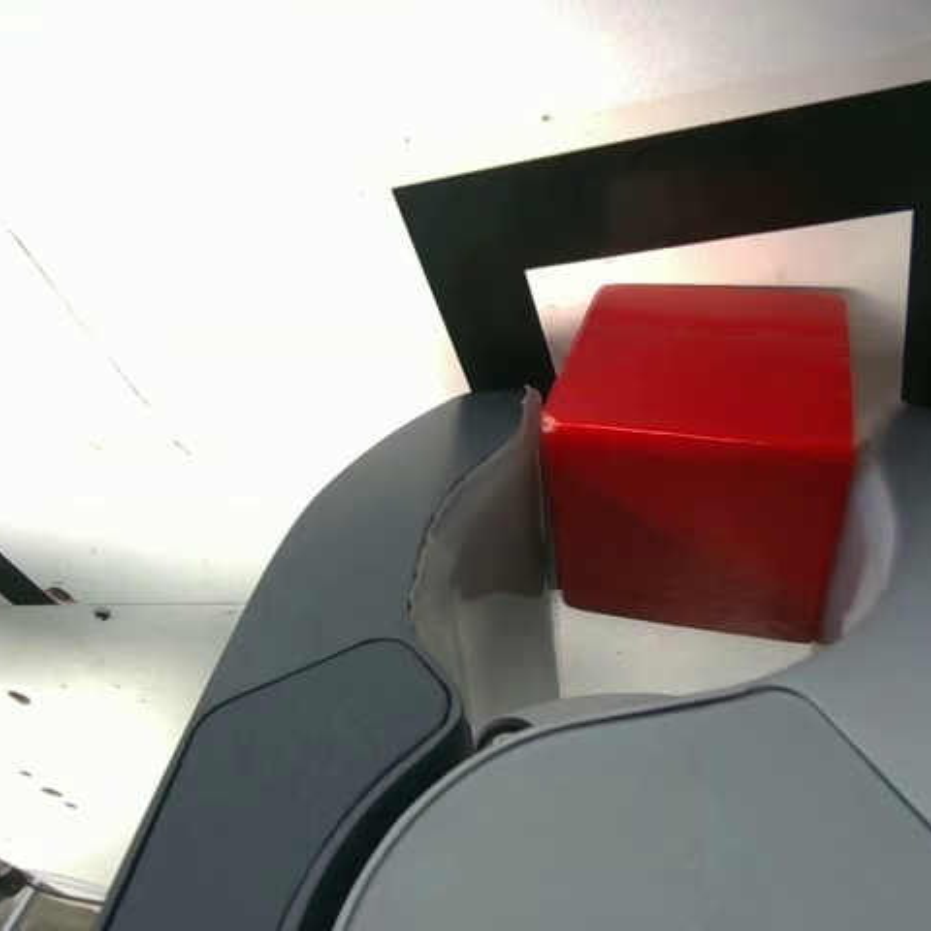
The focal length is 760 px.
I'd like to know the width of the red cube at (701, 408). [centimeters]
4
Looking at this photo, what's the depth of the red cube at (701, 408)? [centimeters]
10
